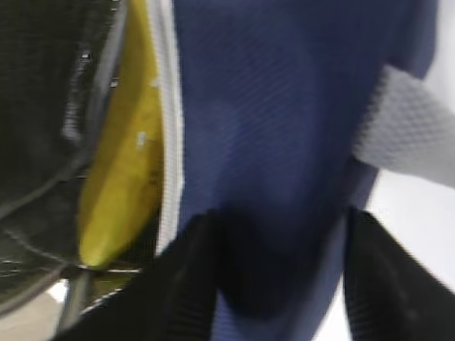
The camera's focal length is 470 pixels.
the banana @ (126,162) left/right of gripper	Left.
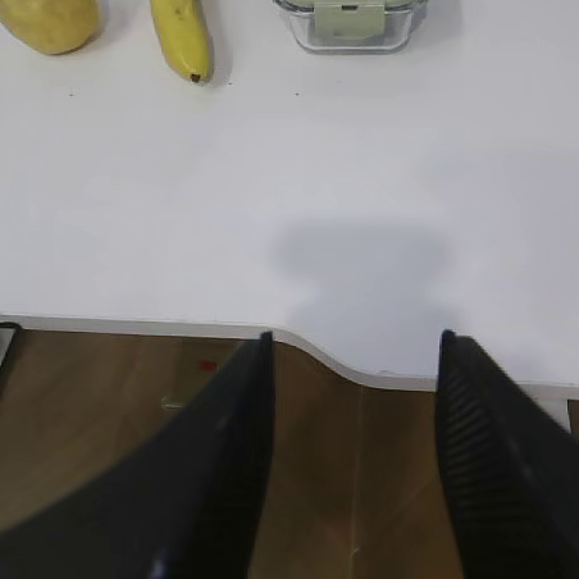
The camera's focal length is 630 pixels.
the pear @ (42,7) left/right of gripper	Left.
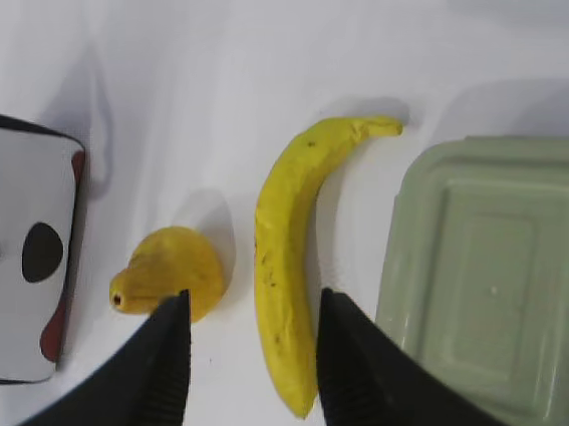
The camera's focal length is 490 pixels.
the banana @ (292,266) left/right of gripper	Right.
